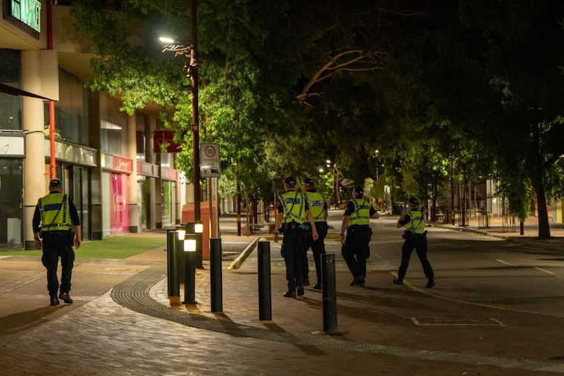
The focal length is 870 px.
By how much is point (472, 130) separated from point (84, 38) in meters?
14.2

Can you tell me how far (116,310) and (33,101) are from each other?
1354 centimetres

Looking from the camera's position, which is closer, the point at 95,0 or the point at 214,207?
the point at 214,207

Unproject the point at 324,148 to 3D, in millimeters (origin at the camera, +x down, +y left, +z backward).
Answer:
(-1903, -2027, -41572)

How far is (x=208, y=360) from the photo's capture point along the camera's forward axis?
861 centimetres

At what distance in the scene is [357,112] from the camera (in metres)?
35.6

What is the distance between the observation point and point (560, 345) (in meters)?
9.38

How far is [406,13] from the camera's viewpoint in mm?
32051

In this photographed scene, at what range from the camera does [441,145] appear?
41044mm

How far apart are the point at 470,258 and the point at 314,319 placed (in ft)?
40.0

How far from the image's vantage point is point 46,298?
1346 centimetres

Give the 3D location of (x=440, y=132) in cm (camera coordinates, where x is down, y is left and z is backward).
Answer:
(-242, -689, -3809)

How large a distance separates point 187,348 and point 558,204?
42.5 m

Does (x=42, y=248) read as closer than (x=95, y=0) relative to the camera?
Yes

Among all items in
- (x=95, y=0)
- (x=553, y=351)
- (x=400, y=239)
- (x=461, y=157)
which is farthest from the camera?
(x=461, y=157)

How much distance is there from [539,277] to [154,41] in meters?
13.6

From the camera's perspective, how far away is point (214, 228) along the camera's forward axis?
2201 cm

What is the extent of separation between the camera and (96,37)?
25049mm

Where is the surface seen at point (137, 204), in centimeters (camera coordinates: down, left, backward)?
(73, 628, -3771)

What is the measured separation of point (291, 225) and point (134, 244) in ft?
51.7

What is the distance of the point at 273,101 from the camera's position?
25.2m

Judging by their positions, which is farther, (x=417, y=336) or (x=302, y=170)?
(x=302, y=170)

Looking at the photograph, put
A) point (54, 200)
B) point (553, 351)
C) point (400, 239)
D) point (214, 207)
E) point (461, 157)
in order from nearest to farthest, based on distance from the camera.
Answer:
point (553, 351)
point (54, 200)
point (214, 207)
point (400, 239)
point (461, 157)
